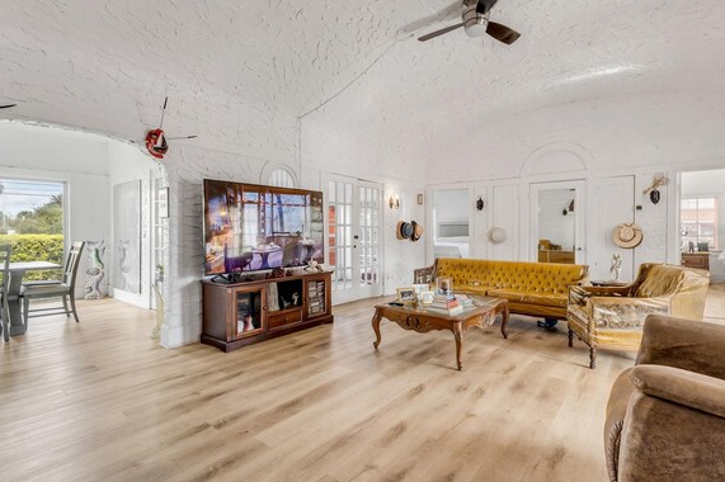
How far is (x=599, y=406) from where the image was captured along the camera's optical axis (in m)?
2.56

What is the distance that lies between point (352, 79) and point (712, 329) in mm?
3974

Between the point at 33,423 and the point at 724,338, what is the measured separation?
141 inches

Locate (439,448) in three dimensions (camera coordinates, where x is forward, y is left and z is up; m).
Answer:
(2.04, -0.42, -1.12)

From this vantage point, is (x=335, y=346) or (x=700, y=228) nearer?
(x=335, y=346)

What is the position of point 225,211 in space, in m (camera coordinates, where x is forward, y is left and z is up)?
(3.82, 1.45, 0.32)

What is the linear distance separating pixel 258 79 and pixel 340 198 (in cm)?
235

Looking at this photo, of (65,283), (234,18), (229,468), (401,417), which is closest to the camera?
(229,468)

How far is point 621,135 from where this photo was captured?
18.8 feet

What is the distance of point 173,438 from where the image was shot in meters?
2.08

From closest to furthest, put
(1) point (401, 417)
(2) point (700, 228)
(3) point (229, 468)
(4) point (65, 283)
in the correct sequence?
(3) point (229, 468), (1) point (401, 417), (4) point (65, 283), (2) point (700, 228)

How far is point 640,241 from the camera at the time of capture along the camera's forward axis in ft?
18.5

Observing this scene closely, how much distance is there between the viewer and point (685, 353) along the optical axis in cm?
159

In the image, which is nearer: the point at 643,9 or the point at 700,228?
the point at 643,9

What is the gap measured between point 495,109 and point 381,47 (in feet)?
10.2

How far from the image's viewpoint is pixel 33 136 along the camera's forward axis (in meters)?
5.56

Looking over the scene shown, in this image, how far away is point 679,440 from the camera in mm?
1180

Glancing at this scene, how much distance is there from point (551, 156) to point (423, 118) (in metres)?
2.28

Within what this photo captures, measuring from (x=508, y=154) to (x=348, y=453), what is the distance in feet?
19.9

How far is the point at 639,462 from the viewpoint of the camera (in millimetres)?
1253

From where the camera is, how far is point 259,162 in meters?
4.53

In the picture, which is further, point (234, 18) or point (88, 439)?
point (234, 18)

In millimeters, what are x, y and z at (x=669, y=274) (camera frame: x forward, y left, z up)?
(3402, -2733, -296)
